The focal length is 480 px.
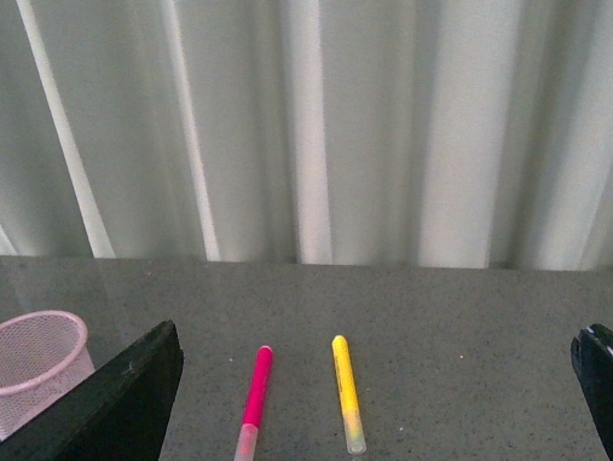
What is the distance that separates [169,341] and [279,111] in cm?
52.6

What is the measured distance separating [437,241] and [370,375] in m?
0.238

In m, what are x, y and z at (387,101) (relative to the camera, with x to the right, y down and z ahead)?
(0.096, -0.153, 0.564)

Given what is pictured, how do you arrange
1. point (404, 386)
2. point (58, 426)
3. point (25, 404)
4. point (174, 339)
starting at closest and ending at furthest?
point (58, 426) → point (174, 339) → point (25, 404) → point (404, 386)

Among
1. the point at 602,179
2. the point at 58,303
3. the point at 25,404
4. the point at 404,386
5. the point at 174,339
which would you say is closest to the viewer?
the point at 174,339

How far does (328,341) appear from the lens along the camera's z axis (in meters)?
0.516

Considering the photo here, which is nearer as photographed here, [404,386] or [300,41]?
[404,386]

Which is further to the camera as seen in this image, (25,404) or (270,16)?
(270,16)

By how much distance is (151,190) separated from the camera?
68.5 centimetres

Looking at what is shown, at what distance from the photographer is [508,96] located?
1.678 ft

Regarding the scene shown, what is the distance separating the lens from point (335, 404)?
0.441 m

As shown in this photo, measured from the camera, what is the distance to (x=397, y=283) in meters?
0.605

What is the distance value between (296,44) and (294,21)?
23mm

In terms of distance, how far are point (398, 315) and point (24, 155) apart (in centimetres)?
52.8

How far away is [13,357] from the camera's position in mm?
413

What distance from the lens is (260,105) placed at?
1.953 feet

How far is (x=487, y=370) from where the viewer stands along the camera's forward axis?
0.465m

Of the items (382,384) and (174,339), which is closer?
(174,339)

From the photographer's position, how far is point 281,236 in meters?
0.696

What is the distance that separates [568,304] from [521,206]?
143 millimetres

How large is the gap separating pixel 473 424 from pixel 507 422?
0.029m

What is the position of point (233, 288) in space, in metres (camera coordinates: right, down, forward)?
(-0.091, 0.073, 0.615)

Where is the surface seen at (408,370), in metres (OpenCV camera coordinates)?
(0.101, 0.139, 0.471)
